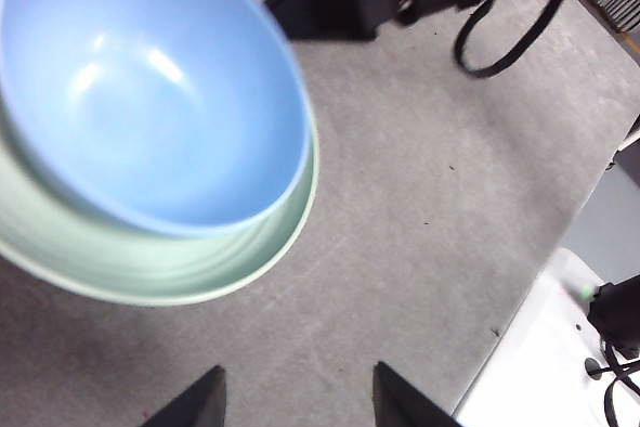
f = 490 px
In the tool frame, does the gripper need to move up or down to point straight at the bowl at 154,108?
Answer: Up.
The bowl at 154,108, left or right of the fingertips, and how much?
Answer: Left by 8.4 centimeters.
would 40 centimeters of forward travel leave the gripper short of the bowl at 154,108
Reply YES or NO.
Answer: NO.
